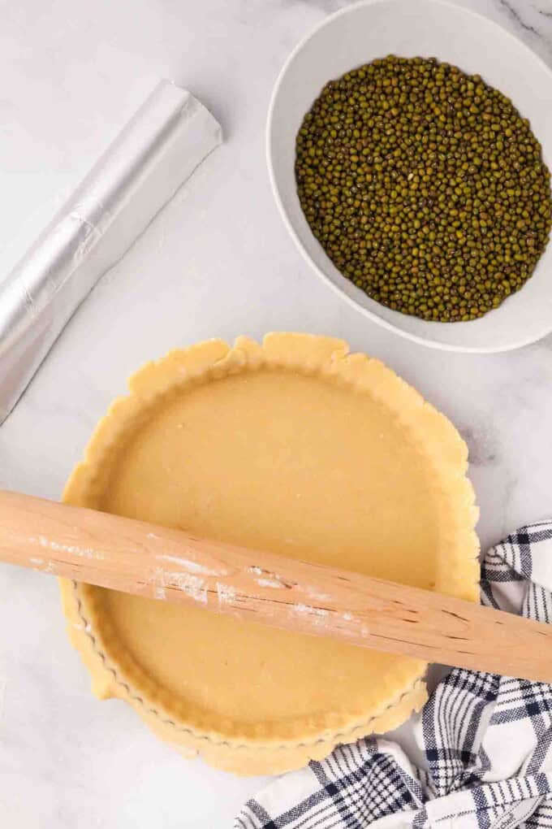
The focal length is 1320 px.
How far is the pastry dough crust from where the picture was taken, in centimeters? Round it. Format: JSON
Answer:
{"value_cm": 84}
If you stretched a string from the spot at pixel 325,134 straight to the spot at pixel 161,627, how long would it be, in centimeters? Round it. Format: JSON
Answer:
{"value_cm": 33}
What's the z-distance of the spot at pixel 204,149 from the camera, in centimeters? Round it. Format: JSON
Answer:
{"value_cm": 86}
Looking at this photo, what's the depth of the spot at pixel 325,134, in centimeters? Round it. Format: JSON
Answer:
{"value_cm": 83}
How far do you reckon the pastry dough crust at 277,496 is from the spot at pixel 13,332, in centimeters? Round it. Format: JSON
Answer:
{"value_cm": 20}
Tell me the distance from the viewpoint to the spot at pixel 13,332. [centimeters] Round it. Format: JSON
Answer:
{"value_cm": 83}
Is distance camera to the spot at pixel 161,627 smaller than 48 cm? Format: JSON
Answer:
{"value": false}
